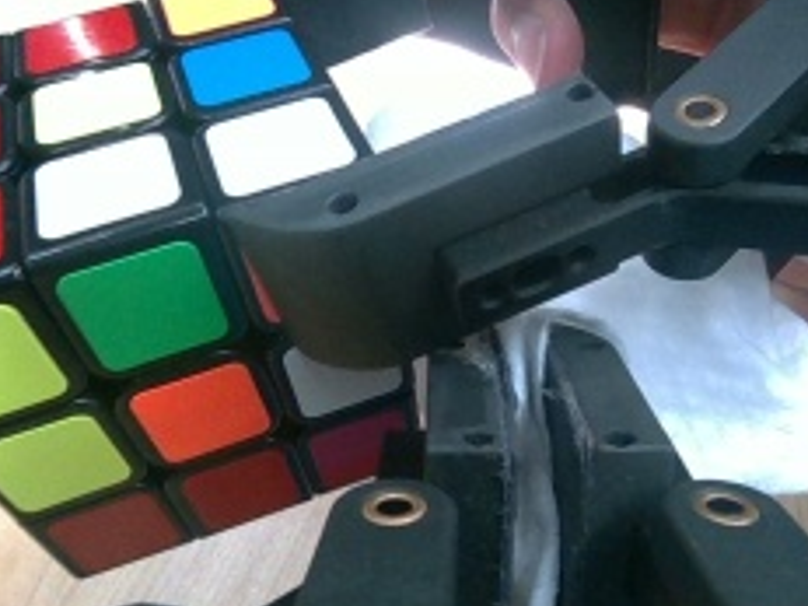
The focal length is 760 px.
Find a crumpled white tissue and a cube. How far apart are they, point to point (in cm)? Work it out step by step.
Crumpled white tissue: at (715, 380), depth ≈ 11.3 cm
Cube: at (89, 274), depth ≈ 6.5 cm
Gap across the image ≈ 7.2 cm
Depth gap = 11.3 - 6.5 = 4.8 cm
Distance = √(gap across the image² + depth gap²) = √(7.2² + 4.8²) = 8.7 cm
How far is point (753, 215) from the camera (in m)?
0.068
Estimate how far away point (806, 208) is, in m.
0.066
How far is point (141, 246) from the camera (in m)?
0.066
